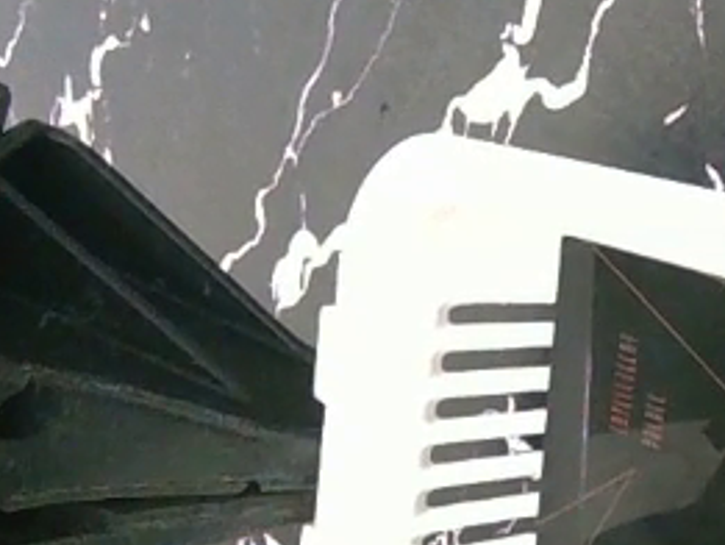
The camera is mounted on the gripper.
- Calculate the distance from point (x=343, y=201) to point (x=590, y=404). (Unit: centimeters) A rough figure will do. Just the number.
= 9
- Give the depth of point (x=326, y=532) relative to the camera. (Unit: centimeters) A rough figure will do. Just the number.
= 18
- When you look at this picture and think about how far things are from the camera, which would you say is nearer, point (x=170, y=271) or point (x=340, y=93)?
= point (x=170, y=271)
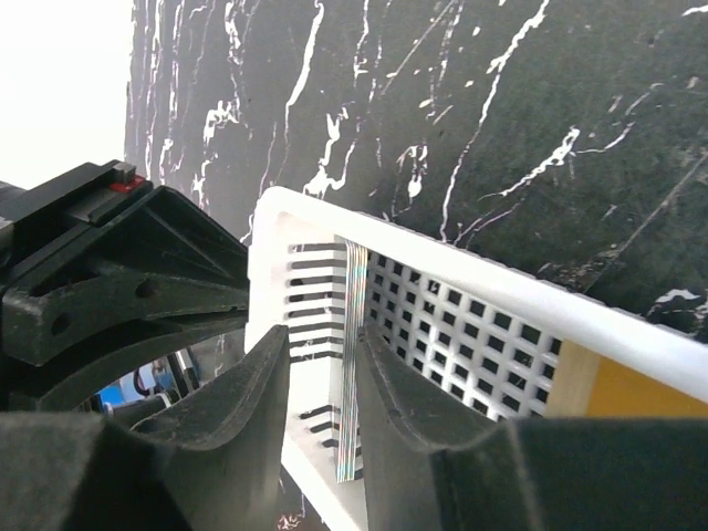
- Calculate the distance from point (x=75, y=180) to point (x=110, y=137). (Unit: centimeters) A rough figure will do. Just the number.
= 44
- Give the depth of point (x=229, y=503) relative to the camera. (Unit: centimeters) A rough figure will do. Just the number.
= 6
- When you look at this picture and think about how far things are from the camera, which would you say is nearer, point (x=110, y=137) or point (x=602, y=157)?
= point (x=602, y=157)
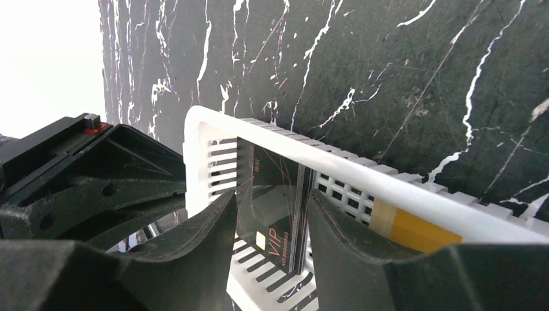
- Calculate the distance from point (x=333, y=238) to point (x=401, y=117). (Unit: centimeters) A rough figure will do. Just the number.
= 6
- Give the depth of point (x=401, y=117) relative to the camera. (Unit: centimeters) A rough figure will do. Just the number.
= 11
- When you look at this picture and think about how far things are from the camera, which would you say is nearer, point (x=188, y=256) or point (x=117, y=202)?
= point (x=188, y=256)
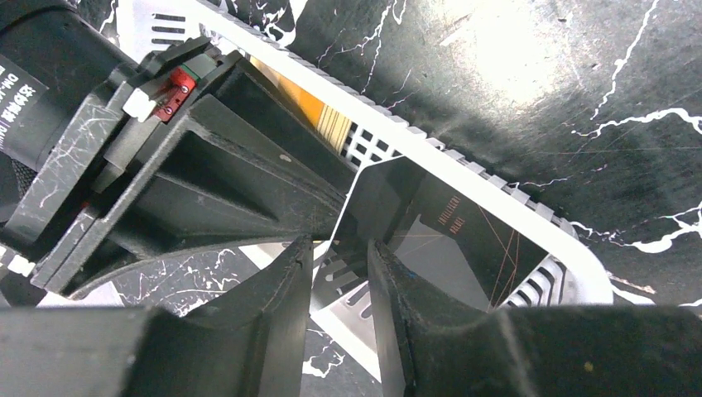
- Calculate the distance from point (x=96, y=191) to point (x=182, y=89). (Unit: centimeters) A rough figure will do. Just the number.
= 5
- Give the depth of point (x=119, y=232) relative to the camera. (Unit: centimeters) A rough figure will do. Just the number.
= 13
- When you look at this picture and think about how far things are from the camera, which would you say is nearer, point (x=590, y=247) or point (x=407, y=247)?
= point (x=590, y=247)
